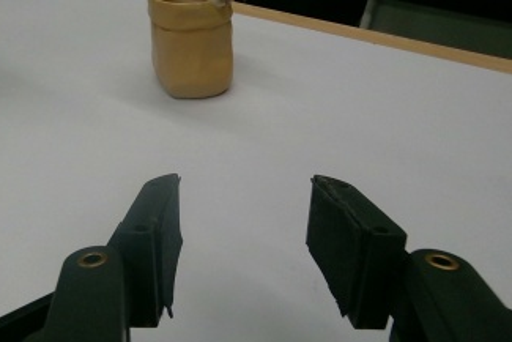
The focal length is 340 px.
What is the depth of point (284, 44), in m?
0.383
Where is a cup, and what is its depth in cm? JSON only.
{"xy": [191, 48], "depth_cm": 26.9}
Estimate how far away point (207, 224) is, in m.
0.207
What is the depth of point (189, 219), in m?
0.210
